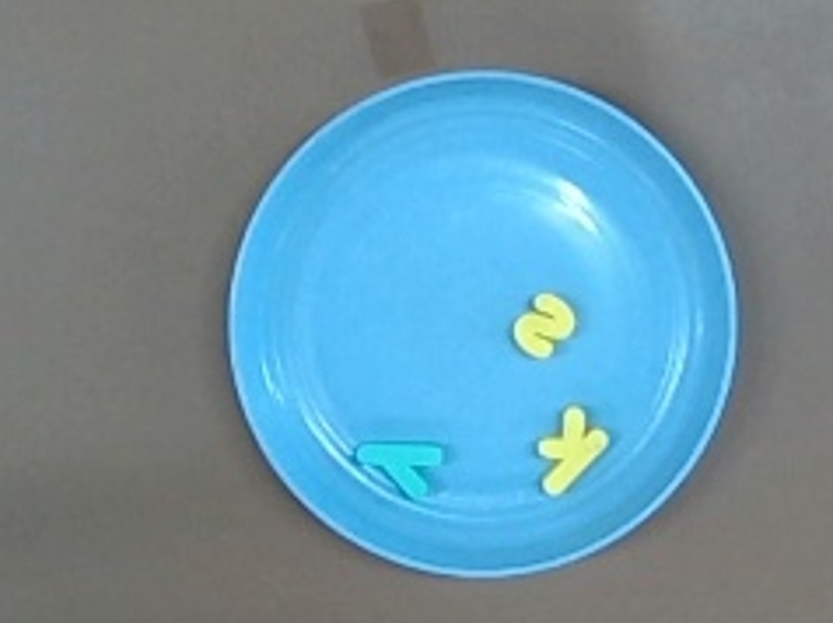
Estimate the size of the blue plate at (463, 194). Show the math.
Actual span: about 19.7 cm
Edges: (232, 325), (736, 325)
Span in the image = 736 - 232 = 504 px
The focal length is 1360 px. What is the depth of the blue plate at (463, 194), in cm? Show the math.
Distance = focal length * actual span / span in the image = 1360 * 19.7 / 504 = 53.2 cm
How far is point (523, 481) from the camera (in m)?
0.550
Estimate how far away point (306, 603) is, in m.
0.562
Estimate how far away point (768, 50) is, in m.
0.543
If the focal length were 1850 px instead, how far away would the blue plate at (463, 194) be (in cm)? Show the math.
Distance = focal length * actual span / span in the image = 1850 * 19.7 / 504 = 72.3 cm
